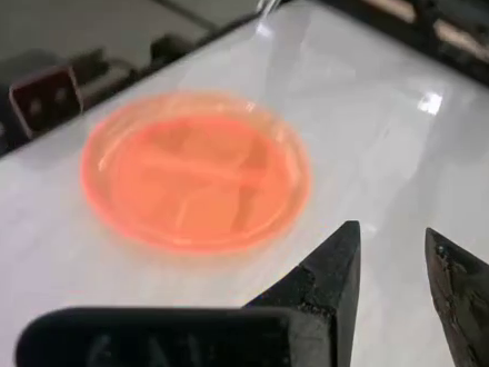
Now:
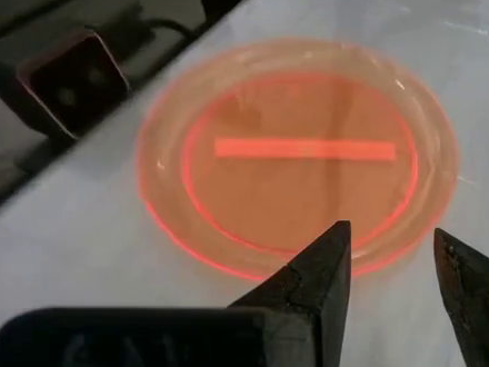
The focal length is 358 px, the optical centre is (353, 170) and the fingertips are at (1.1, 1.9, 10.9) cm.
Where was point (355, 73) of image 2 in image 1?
[254, 125]
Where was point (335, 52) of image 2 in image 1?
[244, 108]
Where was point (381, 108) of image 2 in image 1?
[267, 152]
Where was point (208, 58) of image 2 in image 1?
[150, 94]
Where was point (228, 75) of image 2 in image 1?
[163, 110]
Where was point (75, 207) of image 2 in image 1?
[21, 188]
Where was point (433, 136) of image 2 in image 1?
[295, 175]
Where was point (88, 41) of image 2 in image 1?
[62, 73]
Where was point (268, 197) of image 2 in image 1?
[178, 200]
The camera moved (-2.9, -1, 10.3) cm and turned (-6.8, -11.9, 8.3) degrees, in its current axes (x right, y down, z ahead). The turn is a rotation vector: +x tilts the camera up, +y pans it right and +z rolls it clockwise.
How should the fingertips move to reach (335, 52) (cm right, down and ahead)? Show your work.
In image 1: (244, 108)
Lens distortion: small
Without the rotation = (244, 108) rotated by (6.8, 11.9, -8.3) degrees = (309, 78)
Disparity in x = 309 − 335 = -26 px
Pixels from centre = 309 − 353 = -44 px
Depth = (focal length × move right − pixels from centre × move ahead) ÷ disparity = (358 × (-2.9) − (-44) × 10.3) ÷ (-26) = (-1038.2 − (-453.2)) ÷ (-26) = -585 ÷ (-26) = 22.5 cm
Right of the camera = (x − centre x) × depth ÷ focal length = (335 − 353) × 22.5 ÷ 358 = -1.1 cm
Down from the camera = (y − centre y) × depth ÷ focal length = (52 − 170) × 22.5 ÷ 358 = -7.4 cm
From the fingertips = (right, down, depth) − fingertips = (-1.1, -7.4, 22.5) − (1.1, 1.9, 10.9) = (-2.2, -9.3, 11.6) cm
If I closed now, would that point be between the fingertips? no
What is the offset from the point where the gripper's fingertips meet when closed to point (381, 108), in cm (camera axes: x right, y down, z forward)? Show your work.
In image 1: (267, 152)
Lens distortion: small
Without the rotation = (267, 152) rotated by (6.8, 11.9, -8.3) degrees = (338, 117)
Disparity in x = 338 − 381 = -43 px
Pixels from centre = 338 − 353 = -15 px
Depth = (focal length × move right − pixels from centre × move ahead) ÷ disparity = (358 × (-2.9) − (-15) × 10.3) ÷ (-43) = (-1038.2 − (-154.5)) ÷ (-43) = -883.7 ÷ (-43) = 20.6 cm
Right of the camera = (x − centre x) × depth ÷ focal length = (381 − 353) × 20.6 ÷ 358 = 1.6 cm
Down from the camera = (y − centre y) × depth ÷ focal length = (108 − 170) × 20.6 ÷ 358 = -3.6 cm
From the fingertips = (right, down, depth) − fingertips = (1.6, -3.6, 20.6) − (1.1, 1.9, 10.9) = (0.5, -5.5, 9.7) cm
If I closed now, would that point be between the fingertips? no
